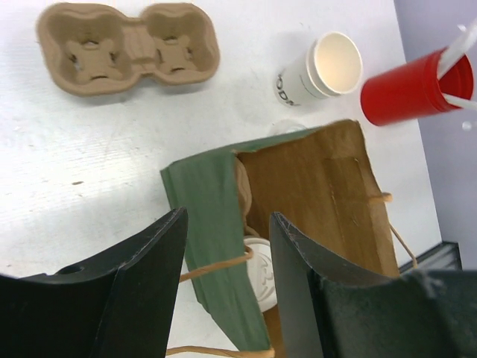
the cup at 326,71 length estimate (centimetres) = 13
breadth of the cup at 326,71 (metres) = 0.07
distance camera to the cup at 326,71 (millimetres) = 412
